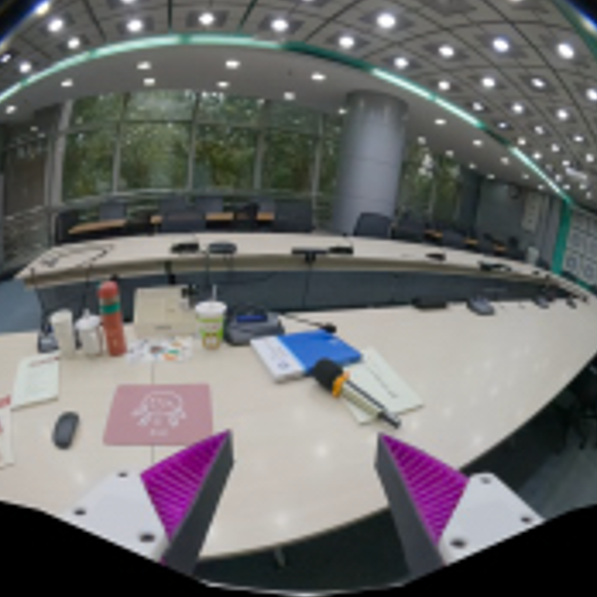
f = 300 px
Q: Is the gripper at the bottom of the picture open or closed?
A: Open
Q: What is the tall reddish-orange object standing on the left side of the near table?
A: It is a bottle with a green band.
Q: What distance separates the cup at column 211, row 324 from the camera (inches)? Tell me briefly.
A: Somewhere near 33.8 inches.
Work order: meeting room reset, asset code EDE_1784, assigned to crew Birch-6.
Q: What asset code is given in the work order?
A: EDE_1784
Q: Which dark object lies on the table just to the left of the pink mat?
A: Mouse
